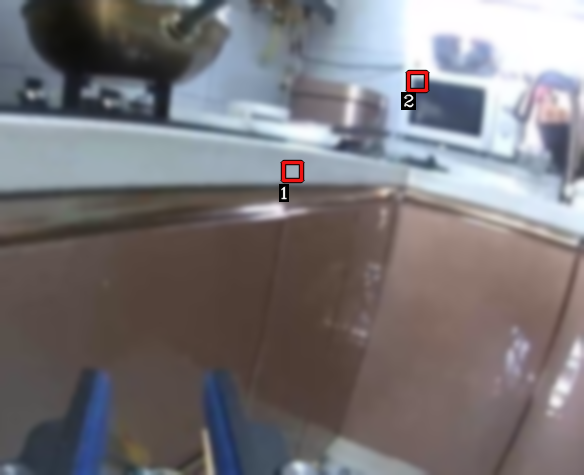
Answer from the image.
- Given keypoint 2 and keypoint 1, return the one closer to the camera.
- keypoint 1
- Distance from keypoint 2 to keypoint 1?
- 47.5 inches
